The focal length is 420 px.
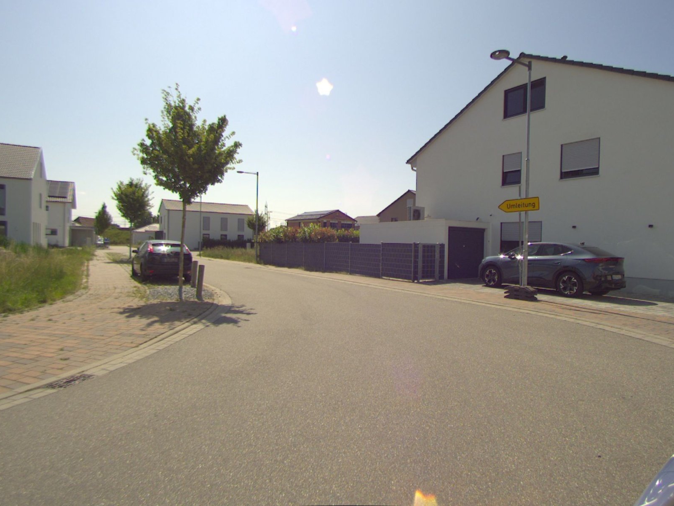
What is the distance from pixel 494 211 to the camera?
18.5 metres

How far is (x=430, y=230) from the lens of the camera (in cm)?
1765

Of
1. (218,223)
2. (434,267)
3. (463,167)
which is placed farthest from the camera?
(218,223)

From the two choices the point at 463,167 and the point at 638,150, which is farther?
the point at 463,167

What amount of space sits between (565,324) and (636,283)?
8154 mm

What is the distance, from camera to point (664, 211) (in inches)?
515

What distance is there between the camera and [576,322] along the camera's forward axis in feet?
26.3

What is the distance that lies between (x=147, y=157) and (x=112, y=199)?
763 inches

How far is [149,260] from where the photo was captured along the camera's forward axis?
14.8 metres

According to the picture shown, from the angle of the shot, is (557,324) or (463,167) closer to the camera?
(557,324)

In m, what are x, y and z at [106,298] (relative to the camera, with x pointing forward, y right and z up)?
(10.65, -5.75, -1.09)

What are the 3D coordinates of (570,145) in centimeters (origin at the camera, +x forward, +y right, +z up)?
(1565, 893, 395)

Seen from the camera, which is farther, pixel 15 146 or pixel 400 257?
pixel 15 146

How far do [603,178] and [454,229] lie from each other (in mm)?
5599

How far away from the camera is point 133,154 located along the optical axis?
12.3m

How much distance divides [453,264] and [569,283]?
573cm

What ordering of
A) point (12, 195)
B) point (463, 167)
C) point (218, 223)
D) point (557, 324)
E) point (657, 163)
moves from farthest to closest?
point (218, 223), point (12, 195), point (463, 167), point (657, 163), point (557, 324)

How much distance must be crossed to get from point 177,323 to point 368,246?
38.3ft

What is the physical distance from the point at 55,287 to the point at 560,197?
1687 centimetres

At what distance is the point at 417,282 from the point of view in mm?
15298

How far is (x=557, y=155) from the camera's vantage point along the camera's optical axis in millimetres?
15990

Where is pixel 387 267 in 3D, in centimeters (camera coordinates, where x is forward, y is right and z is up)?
(1752, 214, -59)

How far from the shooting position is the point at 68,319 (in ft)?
26.0
